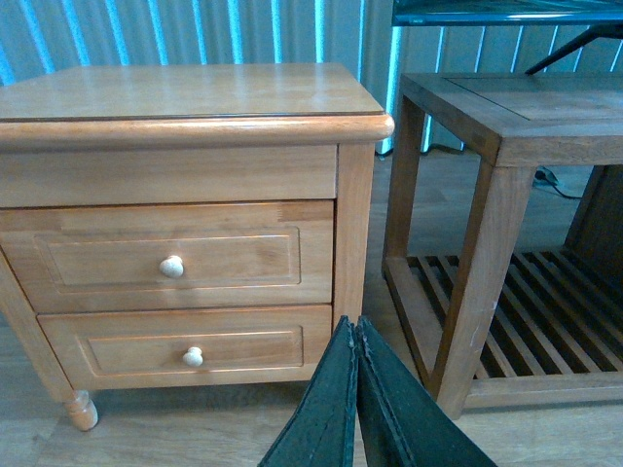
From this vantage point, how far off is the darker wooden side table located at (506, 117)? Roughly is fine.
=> 44cm
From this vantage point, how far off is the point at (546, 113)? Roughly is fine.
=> 46cm
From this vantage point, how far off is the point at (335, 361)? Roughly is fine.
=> 8cm
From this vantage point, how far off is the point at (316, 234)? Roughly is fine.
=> 44cm
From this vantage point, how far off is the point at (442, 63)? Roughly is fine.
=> 146cm
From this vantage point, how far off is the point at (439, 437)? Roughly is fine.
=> 6cm
